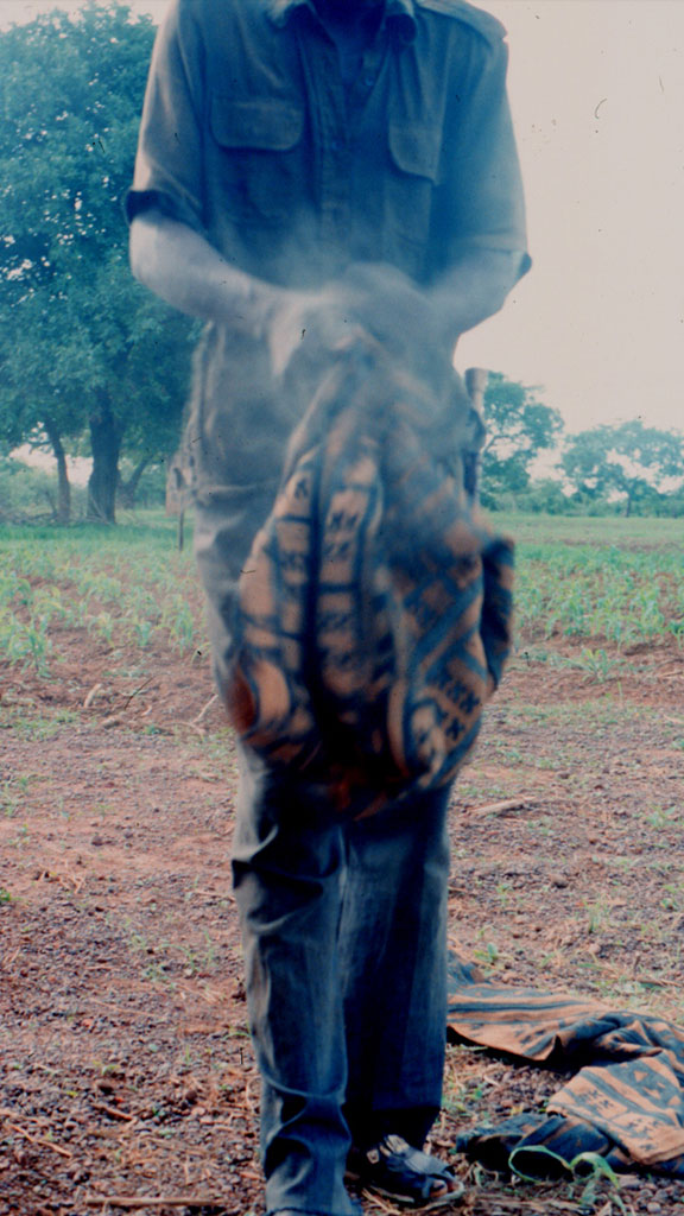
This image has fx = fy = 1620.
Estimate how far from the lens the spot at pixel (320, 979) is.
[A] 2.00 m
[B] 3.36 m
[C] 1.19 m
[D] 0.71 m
[A] 2.00 m
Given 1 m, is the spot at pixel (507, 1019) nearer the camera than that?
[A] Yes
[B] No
[B] No
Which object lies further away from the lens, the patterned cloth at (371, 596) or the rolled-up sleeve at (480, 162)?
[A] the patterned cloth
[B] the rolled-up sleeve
[B] the rolled-up sleeve
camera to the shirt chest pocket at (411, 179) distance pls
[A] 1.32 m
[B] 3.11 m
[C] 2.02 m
[C] 2.02 m
